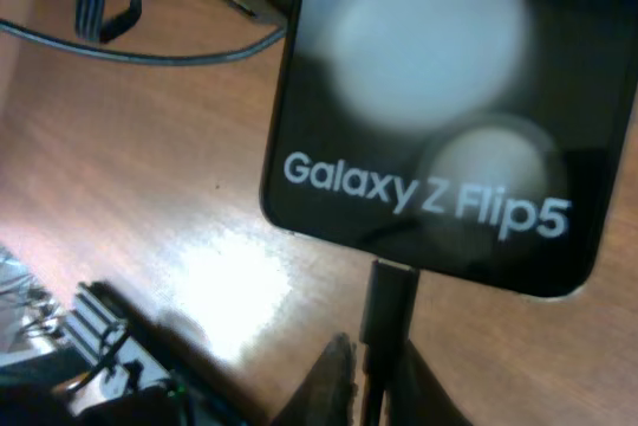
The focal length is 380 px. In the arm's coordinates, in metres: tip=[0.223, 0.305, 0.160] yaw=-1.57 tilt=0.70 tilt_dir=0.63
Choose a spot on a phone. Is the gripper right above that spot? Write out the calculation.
Phone: pixel (453, 110)
Going straight down, the gripper lands at: (493, 297)
Gap right in the picture ≈ 0.027 m, after correcting for the viewing angle (in raw pixels, the point is left of the landing spot)
Gap up in the picture ≈ 0.049 m
Picture right, in the arm's axes = (cos(yaw), sin(yaw)) = (cos(-1.57), sin(-1.57)) = (0.001, -1.000)
Picture up, in the arm's axes = (-sin(yaw), cos(yaw)) = (1.000, 0.001)
Move = gap right × picture right + gap up × picture up = 0.027 × (0.001, -1.000) + 0.049 × (1.000, 0.001) = (0.049, -0.027) m
New position = tip + move = (0.223, 0.305) + (0.049, -0.027) = (0.272, 0.278) m
Distance to move = √(0.049² + (-0.027)²) = 0.056 m
Lined up (within 0.02 m)? 0.056 ≥ 0.02, so no
